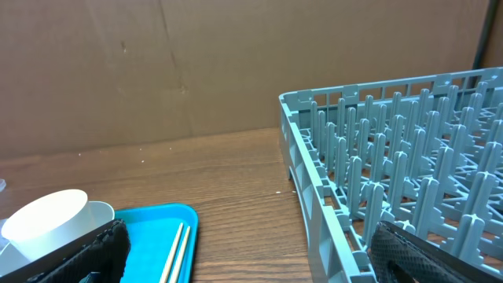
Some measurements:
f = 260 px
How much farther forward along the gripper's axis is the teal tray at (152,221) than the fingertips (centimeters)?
Around 22.0cm forward.
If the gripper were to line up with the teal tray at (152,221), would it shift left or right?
Easy: left.
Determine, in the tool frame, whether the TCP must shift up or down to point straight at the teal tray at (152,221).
It's down in the gripper's frame.
